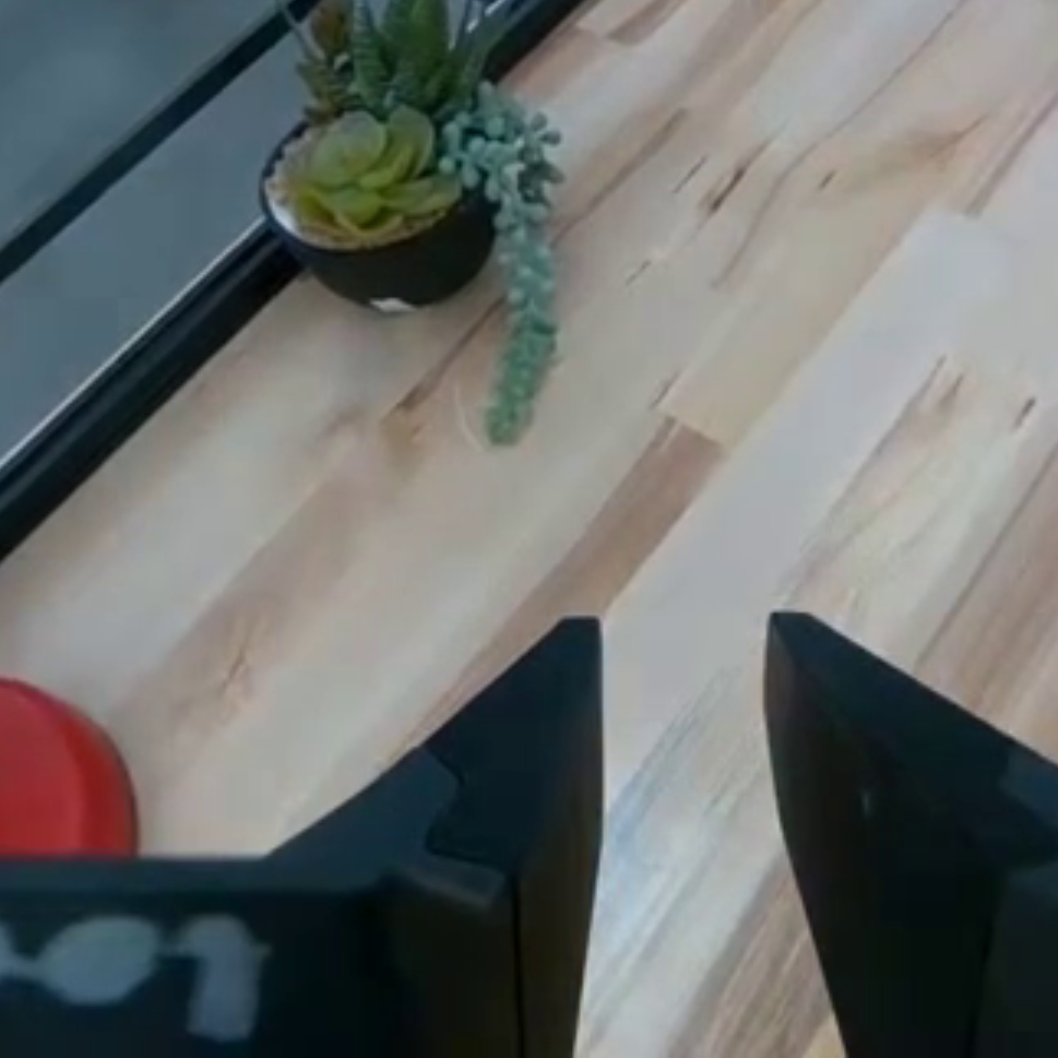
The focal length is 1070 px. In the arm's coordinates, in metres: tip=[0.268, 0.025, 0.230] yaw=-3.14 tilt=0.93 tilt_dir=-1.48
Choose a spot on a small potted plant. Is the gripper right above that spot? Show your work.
Small potted plant: pixel (411, 178)
Going straight down, the gripper lands at: (737, 992)
Gap right in the picture ~ -0.106 m
Gap up in the picture ~ 0.282 m
Picture right, in the arm's axes = (cos(yaw), sin(yaw)) = (cos(-3.14), sin(-3.14)) = (-1.000, -0.002)
Picture up, in the arm's axes = (-sin(yaw), cos(yaw)) = (0.002, -1.000)
Move = gap right * picture right + gap up * picture up = -0.106 * (-1.000, -0.002) + 0.282 * (0.002, -1.000) = (0.107, -0.282) m
Target = tip + move = (0.268, 0.025) + (0.107, -0.282) = (0.375, -0.257) m
Distance to move = sqrt(0.107**2 + (-0.282)**2) = 0.302 m
Lined up (within 0.02 m)? 0.302 >= 0.02, so no
